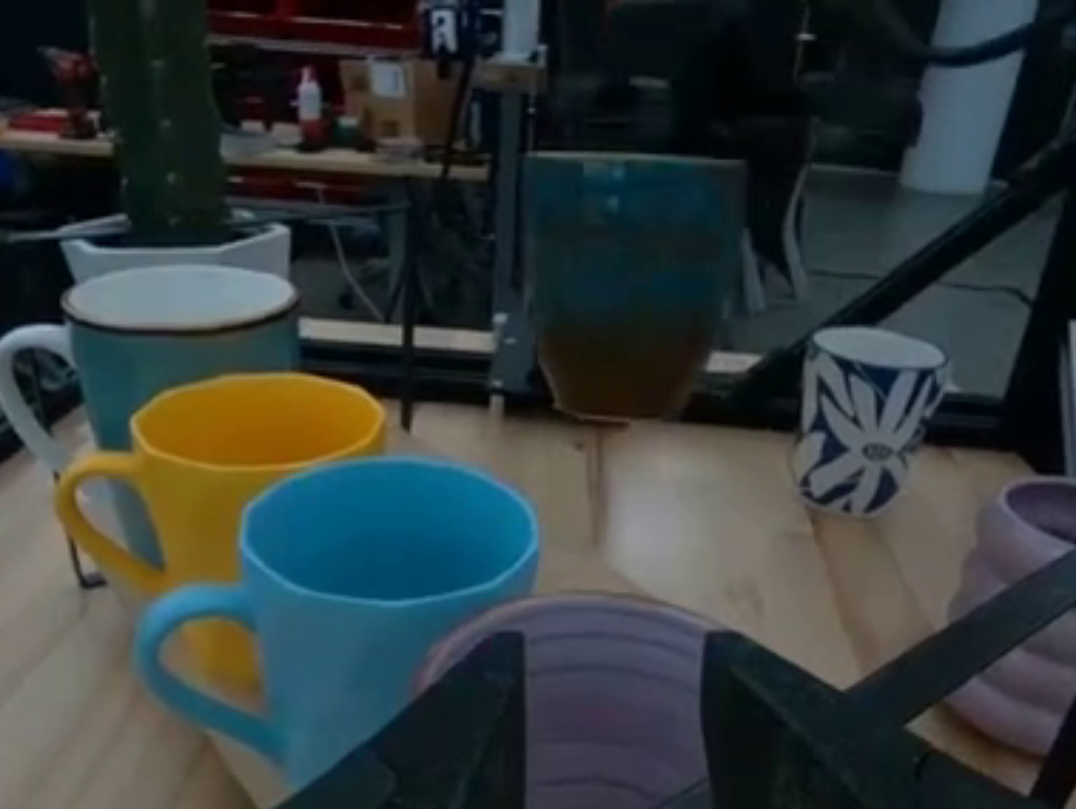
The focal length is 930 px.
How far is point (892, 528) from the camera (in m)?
0.621
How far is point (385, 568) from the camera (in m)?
0.315
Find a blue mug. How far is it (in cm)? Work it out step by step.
Pixel: (388, 542)
Edge pixels: (199, 724), (470, 471)
Apparent size = sqrt((470 - 199)^2 + (724 - 471)^2) = 371 px
Physical size: about 11.6 cm
Depth = focal length * physical size / apparent size = 930 * 11.6 / 371 = 29.1 cm
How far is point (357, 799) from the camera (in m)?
0.066
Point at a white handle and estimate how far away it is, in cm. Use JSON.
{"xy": [41, 337], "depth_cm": 39.1}
